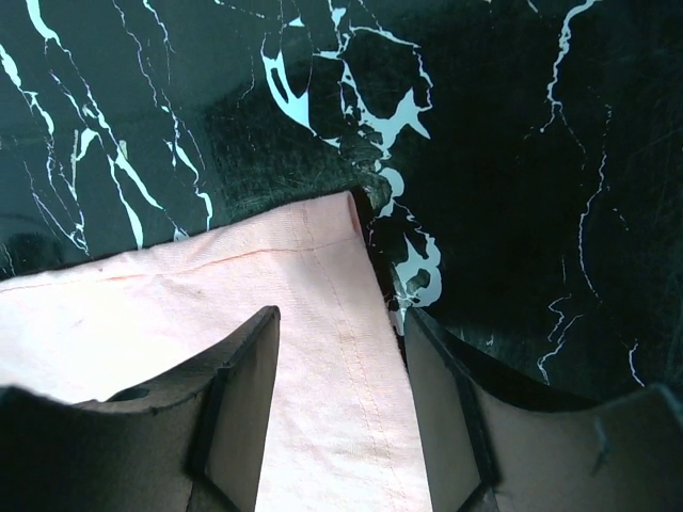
What's the camera depth reading for pixel (483, 321) in m? Reply in plain English. Maybe 0.141 meters.
What distance separates pixel (470, 287) from pixel (518, 112) in m? Reply in plain English. Just about 0.056 meters.
Along the viewing direction, how far away is pixel (33, 303) in m? Reply in plain English. Roughly 0.252 meters from the viewpoint.
From this vantage point, how far off is pixel (470, 287) in m? Reply in plain English. I'd estimate 0.138 meters.
What's the distance to pixel (518, 112) from the camera position in m? Reply in plain English. It's about 0.112 meters away.
how far away is pixel (187, 426) from the camera in this shot
(Unit: m) Reply in plain English. Approximately 0.064 meters.
Distance between pixel (483, 321) and pixel (187, 426) please
(Unit: m) Reply in plain English. Looks like 0.106 meters.
